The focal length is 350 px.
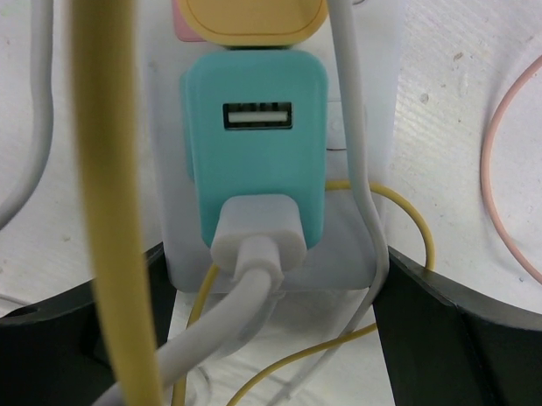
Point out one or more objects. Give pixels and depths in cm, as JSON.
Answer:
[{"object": "teal plug", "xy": [254, 158], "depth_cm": 9.7}]

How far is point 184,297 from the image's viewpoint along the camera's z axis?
5.92 inches

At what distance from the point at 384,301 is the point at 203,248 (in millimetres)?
68

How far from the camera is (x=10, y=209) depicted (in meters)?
0.135

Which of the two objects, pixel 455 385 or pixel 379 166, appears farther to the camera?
pixel 379 166

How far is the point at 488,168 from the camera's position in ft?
0.435

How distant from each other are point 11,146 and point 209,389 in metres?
0.137

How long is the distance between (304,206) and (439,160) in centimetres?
6.6

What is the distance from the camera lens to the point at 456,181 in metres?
0.135

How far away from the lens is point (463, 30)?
0.117 meters

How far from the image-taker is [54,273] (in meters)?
0.145

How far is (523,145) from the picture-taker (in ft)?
0.428

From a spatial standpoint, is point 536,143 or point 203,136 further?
point 536,143

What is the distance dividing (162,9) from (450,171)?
0.116 m

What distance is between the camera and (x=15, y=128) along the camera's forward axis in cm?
12.5

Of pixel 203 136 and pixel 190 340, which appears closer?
pixel 190 340

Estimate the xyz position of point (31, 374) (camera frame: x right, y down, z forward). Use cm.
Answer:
(-4.2, 3.0, 6.0)

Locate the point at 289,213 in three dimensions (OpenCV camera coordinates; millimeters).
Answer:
(5, 3, 90)
